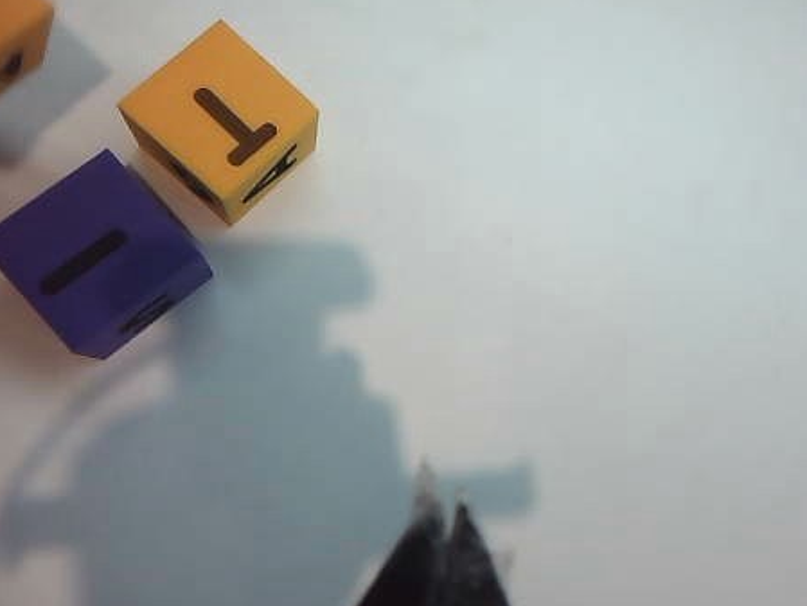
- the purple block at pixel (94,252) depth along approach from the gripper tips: 16.7 cm.
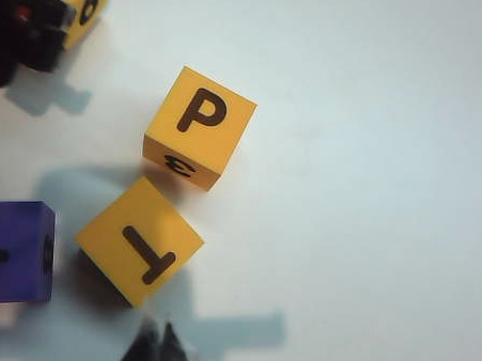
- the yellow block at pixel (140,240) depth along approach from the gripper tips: 13.1 cm.
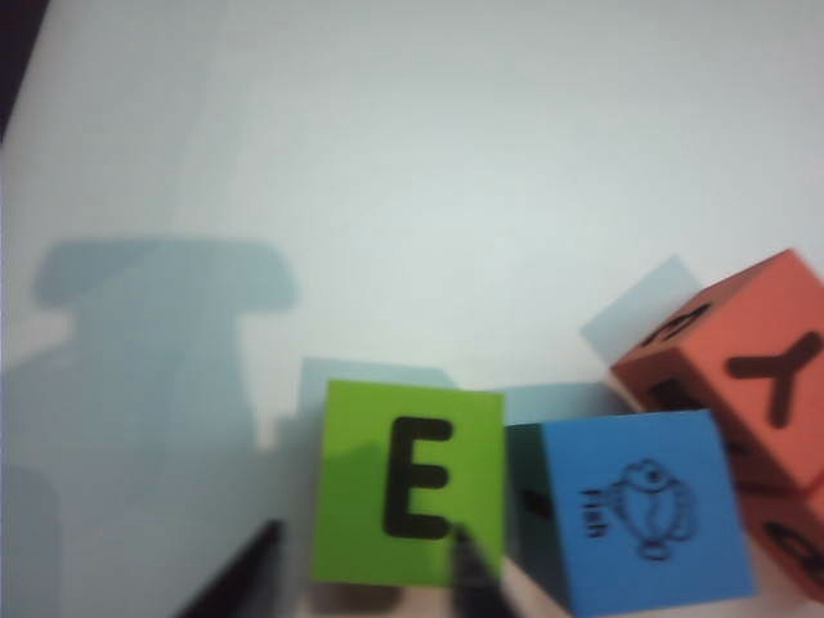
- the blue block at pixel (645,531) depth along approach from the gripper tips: 4.4 cm.
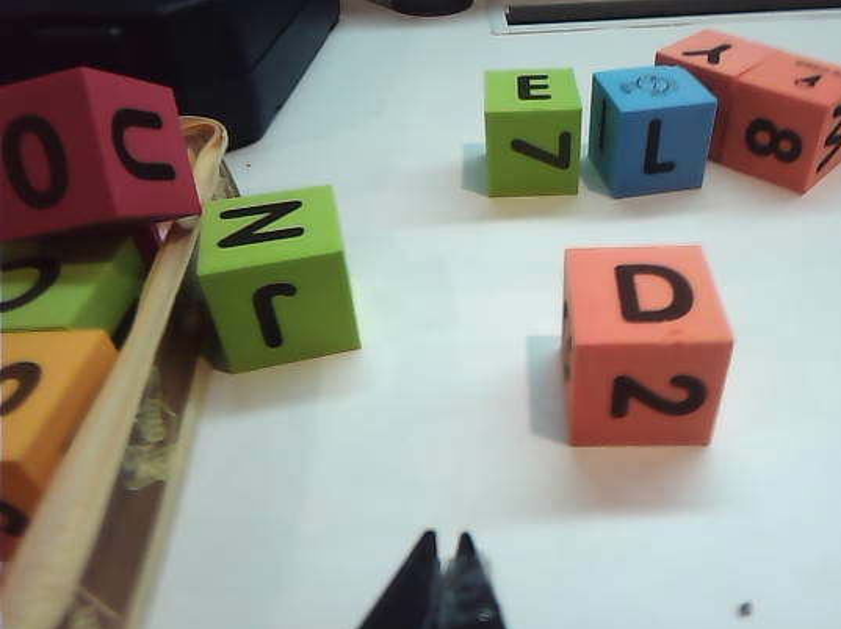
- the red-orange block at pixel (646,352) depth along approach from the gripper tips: 11.9 cm.
